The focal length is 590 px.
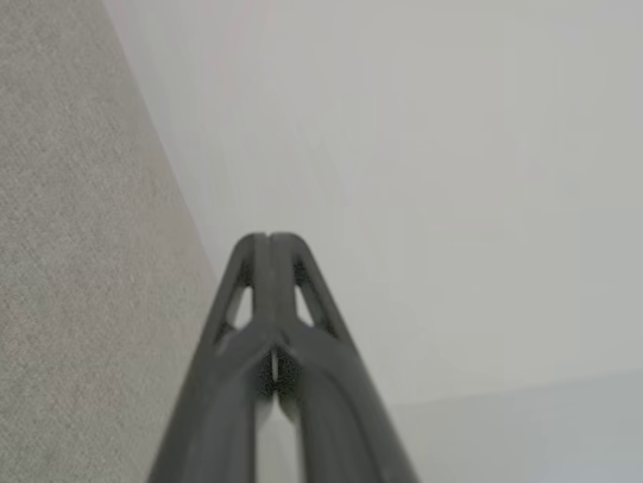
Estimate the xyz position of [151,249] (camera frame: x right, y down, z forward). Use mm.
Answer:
(-105, 4, 363)

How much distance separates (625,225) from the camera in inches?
27.22

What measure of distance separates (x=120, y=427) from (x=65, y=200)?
0.372 feet

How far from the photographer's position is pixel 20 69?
253 mm

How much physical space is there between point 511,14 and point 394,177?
21.1 centimetres

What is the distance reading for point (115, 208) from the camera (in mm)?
323

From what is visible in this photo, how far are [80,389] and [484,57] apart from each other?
1.593ft

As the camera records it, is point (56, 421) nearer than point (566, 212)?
Yes

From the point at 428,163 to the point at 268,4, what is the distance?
0.249 m

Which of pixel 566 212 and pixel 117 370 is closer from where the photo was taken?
pixel 117 370

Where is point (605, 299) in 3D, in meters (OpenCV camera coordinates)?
(0.346, 0.067, 0.765)

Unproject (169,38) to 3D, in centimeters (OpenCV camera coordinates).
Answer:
(-15.2, -20.3, 56.1)

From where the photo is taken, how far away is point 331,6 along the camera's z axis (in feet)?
1.797

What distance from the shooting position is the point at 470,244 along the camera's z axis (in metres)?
0.729

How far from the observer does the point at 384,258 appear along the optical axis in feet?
2.441

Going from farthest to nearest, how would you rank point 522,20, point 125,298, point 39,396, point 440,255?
point 440,255, point 522,20, point 125,298, point 39,396

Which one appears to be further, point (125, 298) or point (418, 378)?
point (418, 378)

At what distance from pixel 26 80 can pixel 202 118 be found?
1.207ft

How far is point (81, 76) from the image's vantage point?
0.310 m

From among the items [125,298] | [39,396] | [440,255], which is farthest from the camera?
[440,255]

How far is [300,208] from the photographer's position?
2.291ft

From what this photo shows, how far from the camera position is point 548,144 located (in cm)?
64.0

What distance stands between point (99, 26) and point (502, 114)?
1.399 ft
